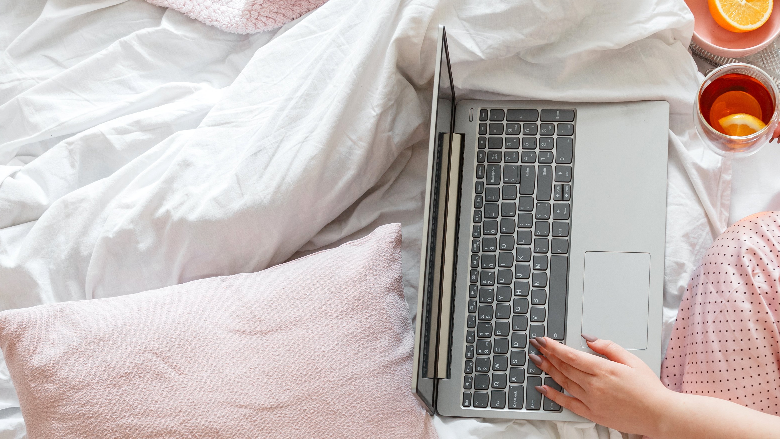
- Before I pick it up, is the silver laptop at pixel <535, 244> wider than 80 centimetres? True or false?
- False
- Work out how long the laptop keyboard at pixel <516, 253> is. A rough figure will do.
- About 33 centimetres
